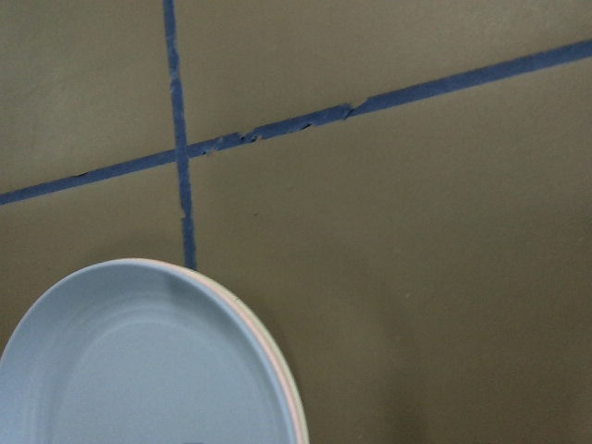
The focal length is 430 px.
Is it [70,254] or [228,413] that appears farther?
[70,254]

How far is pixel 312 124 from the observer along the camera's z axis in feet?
0.936

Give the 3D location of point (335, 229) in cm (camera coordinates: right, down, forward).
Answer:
(2.4, 0.6, 27.3)

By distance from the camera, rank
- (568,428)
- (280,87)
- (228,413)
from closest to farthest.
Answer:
(568,428) < (228,413) < (280,87)

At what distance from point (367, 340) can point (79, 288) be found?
198 millimetres

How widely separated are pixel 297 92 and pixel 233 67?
0.055 meters

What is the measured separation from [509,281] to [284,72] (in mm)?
195

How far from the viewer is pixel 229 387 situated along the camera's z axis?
26.4 centimetres

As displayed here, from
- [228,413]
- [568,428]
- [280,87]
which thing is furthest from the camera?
[280,87]

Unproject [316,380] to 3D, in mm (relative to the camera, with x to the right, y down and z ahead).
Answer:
(12, 99, 264)

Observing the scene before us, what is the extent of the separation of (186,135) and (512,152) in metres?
0.219

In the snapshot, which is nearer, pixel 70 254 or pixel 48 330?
pixel 48 330

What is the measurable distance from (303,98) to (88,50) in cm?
20.2

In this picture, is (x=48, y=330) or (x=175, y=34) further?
(x=175, y=34)

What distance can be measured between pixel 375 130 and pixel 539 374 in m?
0.166

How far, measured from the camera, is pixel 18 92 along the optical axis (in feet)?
1.251

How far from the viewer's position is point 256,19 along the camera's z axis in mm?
308

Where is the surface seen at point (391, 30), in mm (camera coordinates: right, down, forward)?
(61, -122, 274)

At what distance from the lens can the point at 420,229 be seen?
0.256 metres

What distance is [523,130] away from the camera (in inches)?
9.56

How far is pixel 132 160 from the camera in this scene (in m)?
0.330

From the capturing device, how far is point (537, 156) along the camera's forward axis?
0.784ft

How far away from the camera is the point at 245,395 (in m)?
0.259
